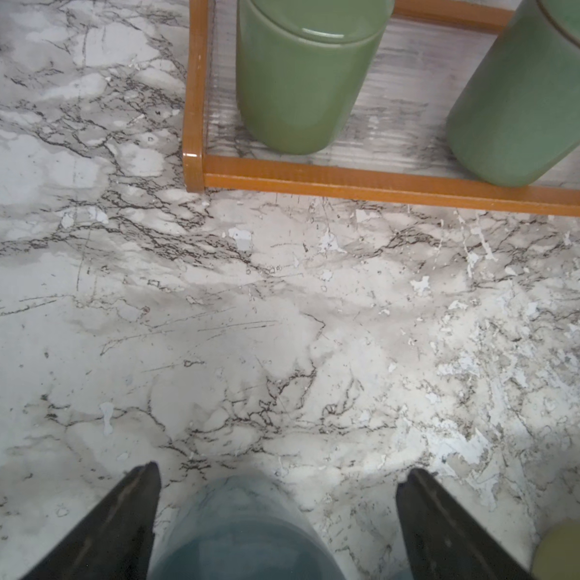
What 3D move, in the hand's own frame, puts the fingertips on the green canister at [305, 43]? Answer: Right: 13mm, up: 116mm and forward: 112mm.
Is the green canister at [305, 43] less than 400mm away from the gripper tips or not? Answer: Yep.
